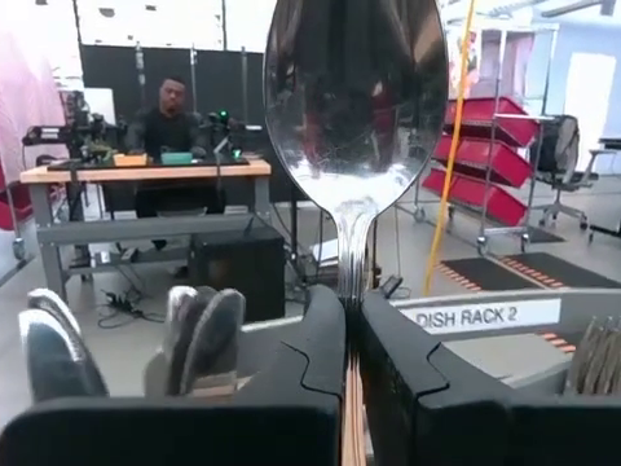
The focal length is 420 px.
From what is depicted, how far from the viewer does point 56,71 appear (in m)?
3.491

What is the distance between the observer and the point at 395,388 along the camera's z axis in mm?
71

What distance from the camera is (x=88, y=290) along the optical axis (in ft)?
8.691

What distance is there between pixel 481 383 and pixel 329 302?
42mm

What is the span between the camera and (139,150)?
242.7 cm

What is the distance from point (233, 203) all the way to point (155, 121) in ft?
2.350

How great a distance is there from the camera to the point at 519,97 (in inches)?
129.77

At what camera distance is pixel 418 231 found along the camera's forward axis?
3915 mm

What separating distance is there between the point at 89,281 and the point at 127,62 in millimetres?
1481

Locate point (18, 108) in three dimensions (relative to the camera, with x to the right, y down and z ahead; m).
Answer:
(-2.144, -0.917, 3.113)

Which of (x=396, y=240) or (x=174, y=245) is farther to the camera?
(x=396, y=240)

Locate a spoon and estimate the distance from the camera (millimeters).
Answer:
(353,110), 100 millimeters

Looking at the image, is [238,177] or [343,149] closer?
[343,149]

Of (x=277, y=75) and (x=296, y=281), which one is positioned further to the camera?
(x=296, y=281)

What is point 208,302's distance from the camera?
15.4cm

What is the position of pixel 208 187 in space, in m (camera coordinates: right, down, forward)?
(-0.573, -0.258, 2.387)

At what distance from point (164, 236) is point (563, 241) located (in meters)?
3.310

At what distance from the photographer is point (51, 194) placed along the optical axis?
7.271ft
